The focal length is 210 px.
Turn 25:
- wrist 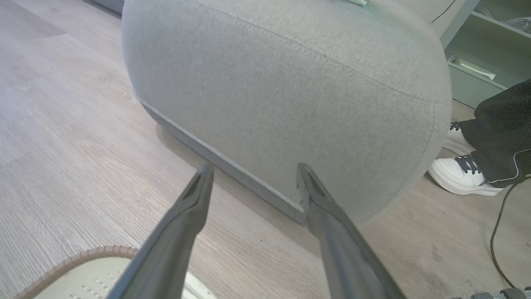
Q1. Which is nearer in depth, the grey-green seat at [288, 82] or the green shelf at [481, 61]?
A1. The grey-green seat.

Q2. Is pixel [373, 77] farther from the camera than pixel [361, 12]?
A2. No.

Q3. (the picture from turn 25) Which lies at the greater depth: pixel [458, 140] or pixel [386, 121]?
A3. Pixel [458, 140].

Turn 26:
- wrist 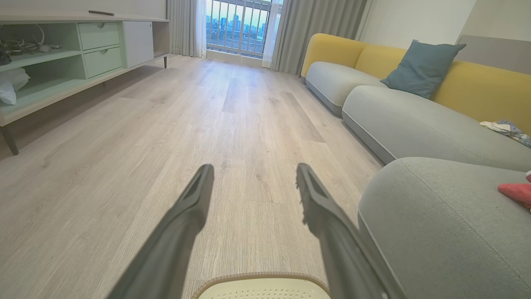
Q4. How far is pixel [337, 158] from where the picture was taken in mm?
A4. 1253mm.

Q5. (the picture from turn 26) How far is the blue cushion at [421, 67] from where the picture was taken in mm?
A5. 1537mm.

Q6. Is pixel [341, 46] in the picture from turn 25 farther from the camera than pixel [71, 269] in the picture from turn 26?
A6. No.

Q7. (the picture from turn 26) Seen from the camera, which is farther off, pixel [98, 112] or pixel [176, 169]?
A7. Pixel [98, 112].

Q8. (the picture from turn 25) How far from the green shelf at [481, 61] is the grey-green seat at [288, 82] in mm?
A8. 1618mm.

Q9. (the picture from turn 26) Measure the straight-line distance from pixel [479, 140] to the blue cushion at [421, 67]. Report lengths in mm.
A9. 947mm.

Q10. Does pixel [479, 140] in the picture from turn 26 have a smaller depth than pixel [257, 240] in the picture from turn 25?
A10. No.

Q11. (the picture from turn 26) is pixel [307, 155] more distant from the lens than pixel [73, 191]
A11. Yes.

